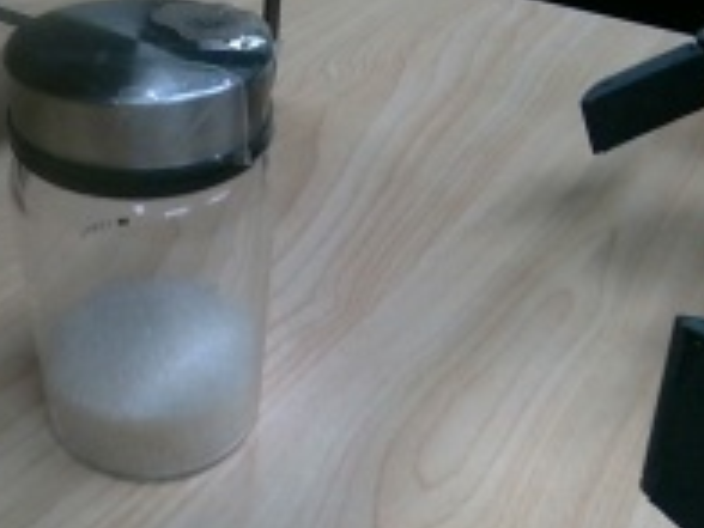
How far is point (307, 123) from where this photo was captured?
0.388 m

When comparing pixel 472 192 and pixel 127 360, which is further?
pixel 472 192

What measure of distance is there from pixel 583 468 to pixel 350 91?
23.5cm

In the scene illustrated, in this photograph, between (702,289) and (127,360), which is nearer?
(127,360)

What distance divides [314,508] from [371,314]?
0.086m

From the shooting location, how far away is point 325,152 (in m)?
0.369

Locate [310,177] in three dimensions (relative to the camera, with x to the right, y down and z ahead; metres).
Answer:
(-0.020, -0.038, 0.352)

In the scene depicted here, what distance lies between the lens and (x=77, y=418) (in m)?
0.207

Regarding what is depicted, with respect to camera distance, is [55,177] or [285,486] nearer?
[55,177]

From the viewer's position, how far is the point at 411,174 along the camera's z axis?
0.364m

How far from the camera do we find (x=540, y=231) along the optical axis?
13.49 inches

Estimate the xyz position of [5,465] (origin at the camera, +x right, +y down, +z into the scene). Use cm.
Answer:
(-10.3, 6.0, 21.6)

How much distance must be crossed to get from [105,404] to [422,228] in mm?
170

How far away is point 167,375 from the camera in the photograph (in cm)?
19.6

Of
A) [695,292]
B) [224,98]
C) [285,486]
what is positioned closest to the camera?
[224,98]

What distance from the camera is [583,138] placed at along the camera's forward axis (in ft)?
1.337

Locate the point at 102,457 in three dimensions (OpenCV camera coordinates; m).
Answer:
(-0.072, 0.056, 0.215)

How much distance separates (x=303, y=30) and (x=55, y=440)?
314 mm

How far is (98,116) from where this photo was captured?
151mm

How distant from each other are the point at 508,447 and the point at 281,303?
9.1cm

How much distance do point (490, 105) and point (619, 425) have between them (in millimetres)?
203

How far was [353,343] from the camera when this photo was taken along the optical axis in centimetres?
27.7

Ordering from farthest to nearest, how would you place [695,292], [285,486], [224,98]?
[695,292] → [285,486] → [224,98]
